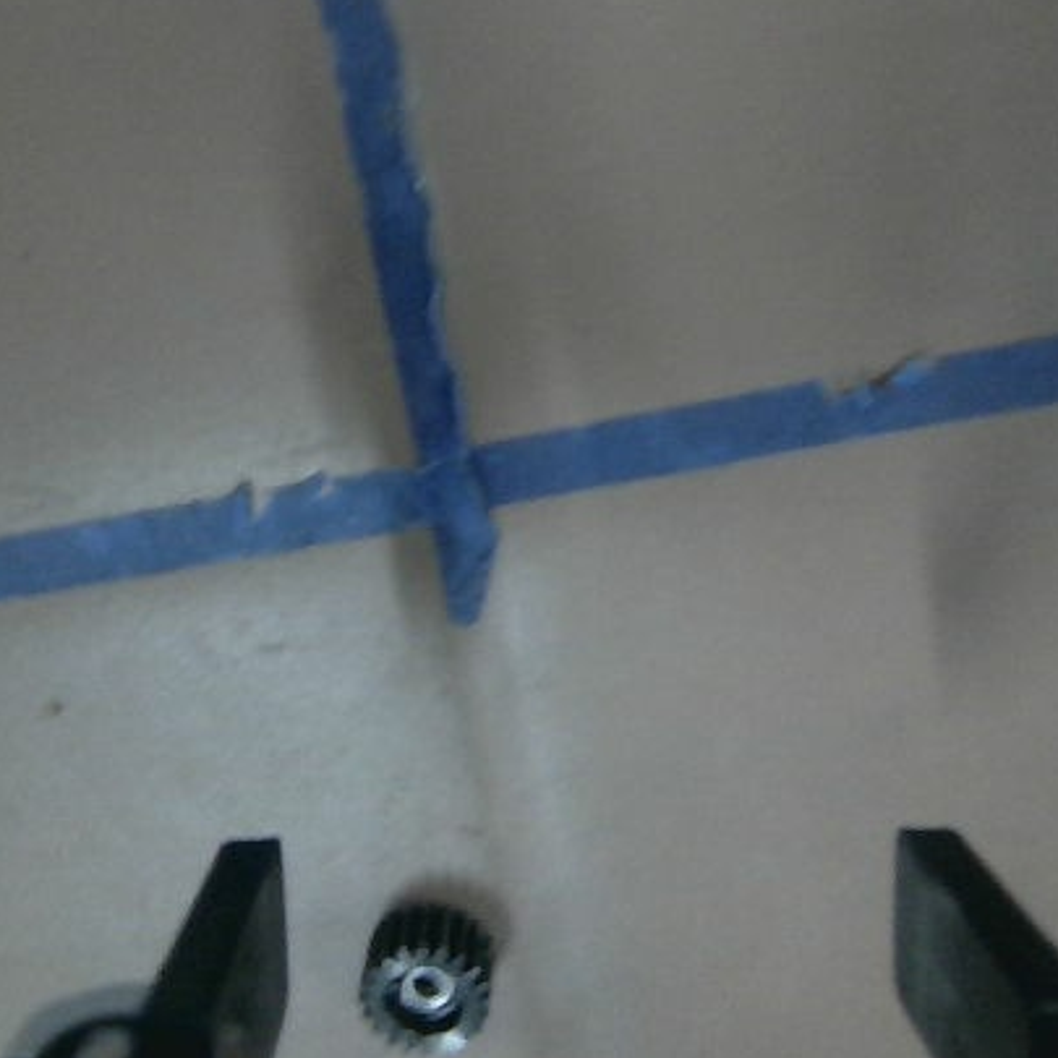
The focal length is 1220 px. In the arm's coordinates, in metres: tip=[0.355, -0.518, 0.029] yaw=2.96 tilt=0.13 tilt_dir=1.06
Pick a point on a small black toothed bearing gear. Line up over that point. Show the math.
Small black toothed bearing gear: at (427, 973)
Going straight down, the gripper lands at: (576, 755)
Error right in the image ≈ -0.026 m
Error up in the image ≈ -0.037 m
Image right, in the arm's axes = (cos(yaw), sin(yaw)) = (cos(2.96), sin(2.96)) = (-0.984, 0.181)
Image up, in the arm's axes = (-sin(yaw), cos(yaw)) = (-0.181, -0.984)
Move = error right × image right + error up × image up = -0.026 × (-0.984, 0.181) + (-0.037) × (-0.181, -0.984) = (0.032, 0.032) m
New position = tip + move = (0.355, -0.518) + (0.032, 0.032) = (0.387, -0.486) m
Length of the move = √(0.032² + 0.032²) = 0.045 m
Lined up before the move (within 0.02 m)? 0.045 ≥ 0.02, so no
